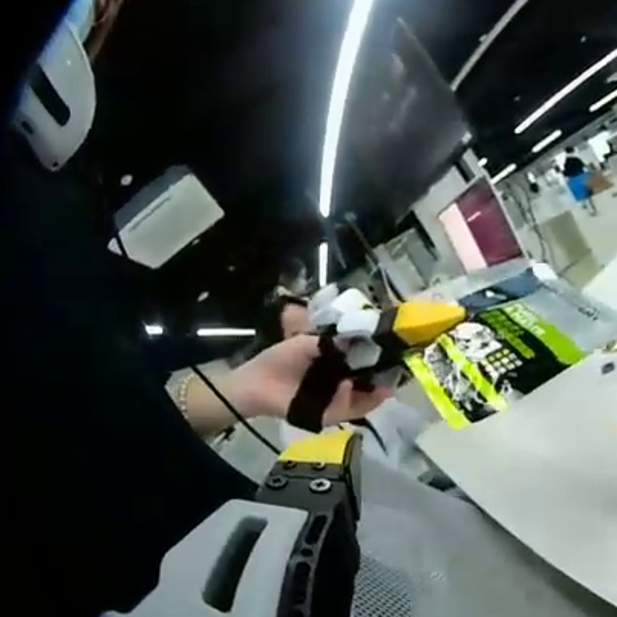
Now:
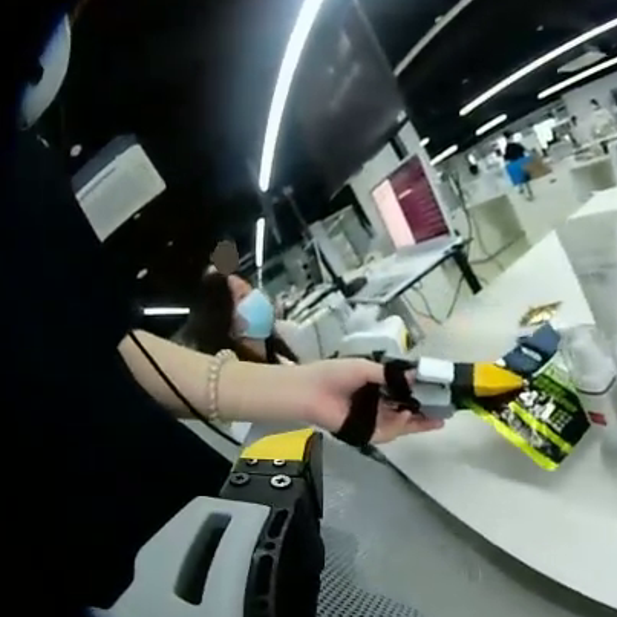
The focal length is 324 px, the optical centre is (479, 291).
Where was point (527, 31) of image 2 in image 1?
[571, 43]
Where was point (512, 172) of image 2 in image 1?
[573, 188]
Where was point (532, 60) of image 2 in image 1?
[579, 73]
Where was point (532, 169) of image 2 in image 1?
[593, 183]
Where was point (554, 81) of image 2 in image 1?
[604, 93]
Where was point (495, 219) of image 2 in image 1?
[560, 238]
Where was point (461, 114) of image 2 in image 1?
[516, 132]
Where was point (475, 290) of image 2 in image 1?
hidden
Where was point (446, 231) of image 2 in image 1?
[520, 254]
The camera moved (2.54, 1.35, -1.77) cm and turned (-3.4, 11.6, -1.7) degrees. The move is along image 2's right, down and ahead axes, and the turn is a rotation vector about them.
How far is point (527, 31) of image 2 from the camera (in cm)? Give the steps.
In image 1: (571, 43)
Lens distortion: too large to triangulate
Depth ≈ 321.0 cm
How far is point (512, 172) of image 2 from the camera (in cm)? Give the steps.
In image 1: (573, 188)
Lens distortion: too large to triangulate
Depth ≈ 315.3 cm
